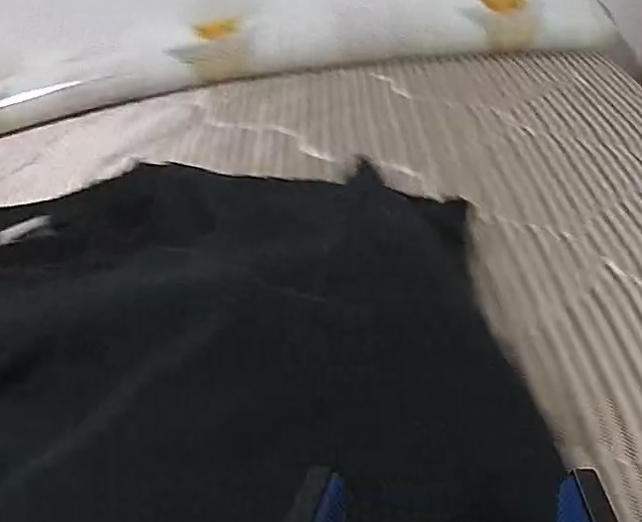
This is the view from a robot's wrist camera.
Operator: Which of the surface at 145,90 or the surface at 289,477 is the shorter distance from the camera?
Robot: Between the surface at 289,477 and the surface at 145,90, the nearer to the camera turns out to be the surface at 289,477.
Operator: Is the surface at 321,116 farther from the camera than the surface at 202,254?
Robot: yes
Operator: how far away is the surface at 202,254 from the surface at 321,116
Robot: The estimated distance from the surface at 202,254 to the surface at 321,116 is 7.3 in.
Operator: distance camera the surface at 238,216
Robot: From the lens, the surface at 238,216 is about 13.1 in away.
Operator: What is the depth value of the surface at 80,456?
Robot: From where the picture was taken, the surface at 80,456 is about 8.8 in away.
